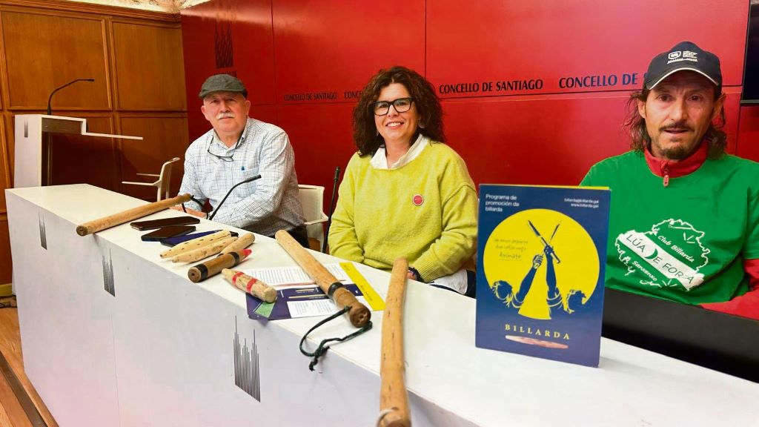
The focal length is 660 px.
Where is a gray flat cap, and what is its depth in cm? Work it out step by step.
Pixel: (221, 85)
Edges: (200, 87), (244, 85)
Span in pixels = sqrt((244 - 200)^2 + (87 - 85)^2) = 44 px
Actual span: about 17.2 cm
Distance from the camera = focal length * actual span / span in pixels = 660 * 17.2 / 44 = 258.0 cm
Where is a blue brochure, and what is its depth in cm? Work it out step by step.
Pixel: (542, 271)
Edges: (540, 187), (545, 358)
Span in pixels = sqrt((545 - 540)^2 + (358 - 187)^2) = 171 px
Actual span: about 29.9 cm
Distance from the camera = focal length * actual span / span in pixels = 660 * 29.9 / 171 = 115.4 cm
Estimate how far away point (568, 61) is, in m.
2.534
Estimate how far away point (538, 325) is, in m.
1.164
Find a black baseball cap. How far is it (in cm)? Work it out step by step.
Pixel: (683, 63)
Edges: (648, 67), (719, 60)
Span in pixels = sqrt((719 - 648)^2 + (67 - 60)^2) = 71 px
Actual span: about 18.7 cm
Distance from the camera = focal length * actual span / span in pixels = 660 * 18.7 / 71 = 173.8 cm
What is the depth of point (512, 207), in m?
1.164
